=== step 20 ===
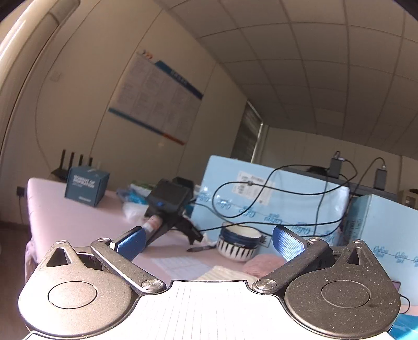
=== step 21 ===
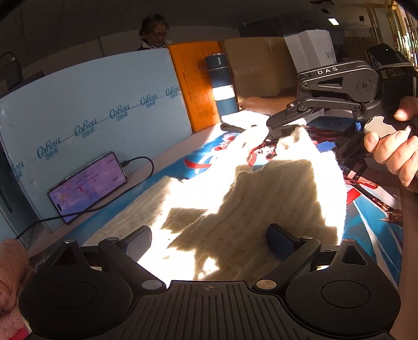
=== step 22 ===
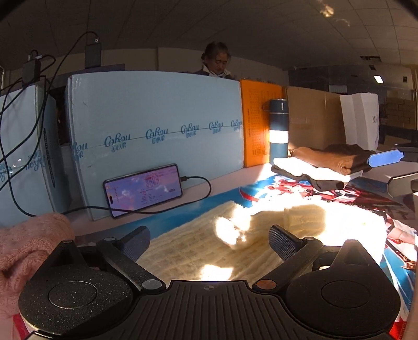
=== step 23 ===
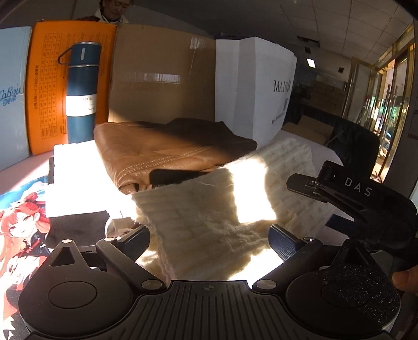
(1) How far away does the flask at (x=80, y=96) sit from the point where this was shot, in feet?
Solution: 0.9
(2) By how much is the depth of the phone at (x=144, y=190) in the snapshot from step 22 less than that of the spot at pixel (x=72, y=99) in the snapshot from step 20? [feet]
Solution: 2.9
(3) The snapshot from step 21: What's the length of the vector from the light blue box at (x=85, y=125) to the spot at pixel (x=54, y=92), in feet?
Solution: 0.3
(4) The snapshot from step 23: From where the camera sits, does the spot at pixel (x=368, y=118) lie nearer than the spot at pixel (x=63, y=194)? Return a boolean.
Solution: false
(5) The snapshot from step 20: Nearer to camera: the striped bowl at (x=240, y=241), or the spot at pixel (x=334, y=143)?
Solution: striped bowl at (x=240, y=241)
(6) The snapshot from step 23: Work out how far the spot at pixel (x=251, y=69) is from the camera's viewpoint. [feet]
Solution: 1.1
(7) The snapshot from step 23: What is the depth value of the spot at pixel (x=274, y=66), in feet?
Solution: 1.2
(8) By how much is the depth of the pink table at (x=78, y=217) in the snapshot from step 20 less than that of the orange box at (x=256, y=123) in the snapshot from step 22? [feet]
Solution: 0.6
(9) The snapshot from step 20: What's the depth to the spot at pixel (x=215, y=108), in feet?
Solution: 9.0
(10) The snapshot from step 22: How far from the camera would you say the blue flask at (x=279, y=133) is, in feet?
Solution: 1.9
